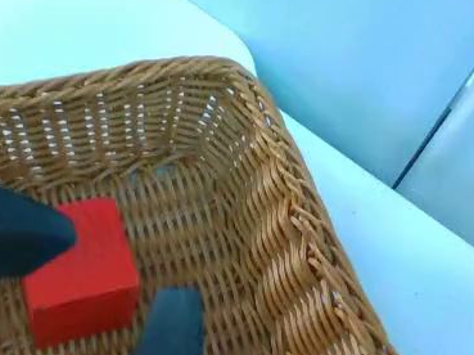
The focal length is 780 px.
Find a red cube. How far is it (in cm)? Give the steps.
Pixel: (84, 293)
Edge pixels: (23, 284), (133, 255)
Size in the image = √((133 - 23)² + (284 - 255)²) = 114 px
Physical size ≈ 5.0 cm
Distance = focal length · physical size / size in the image = 780 · 5.0 / 114 = 34.2 cm
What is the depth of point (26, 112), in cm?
40.1
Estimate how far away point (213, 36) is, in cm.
52.1
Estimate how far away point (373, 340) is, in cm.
34.5
